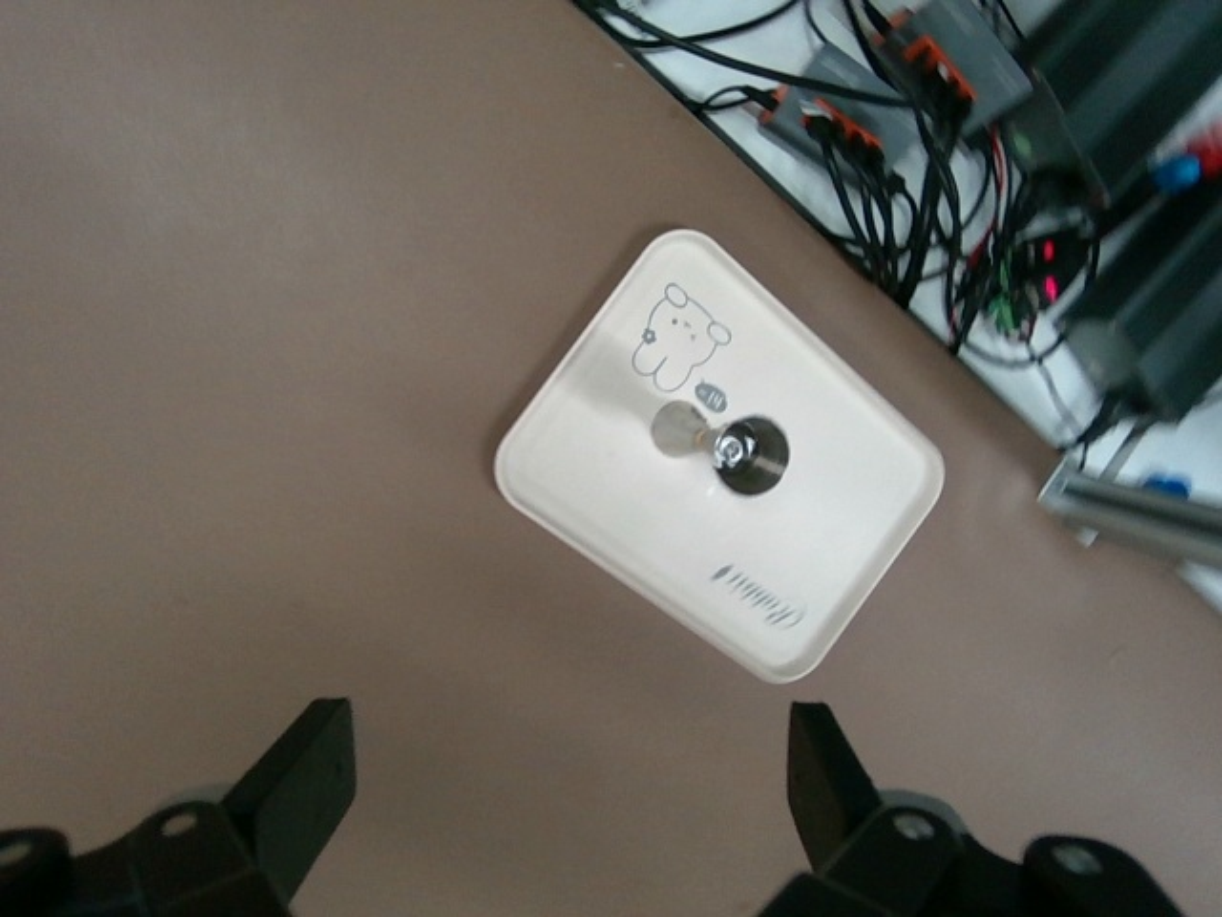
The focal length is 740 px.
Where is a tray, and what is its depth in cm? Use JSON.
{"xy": [594, 461], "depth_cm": 50.9}
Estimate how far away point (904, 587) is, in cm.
60.8
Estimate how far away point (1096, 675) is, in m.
0.693
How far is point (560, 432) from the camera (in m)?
0.498
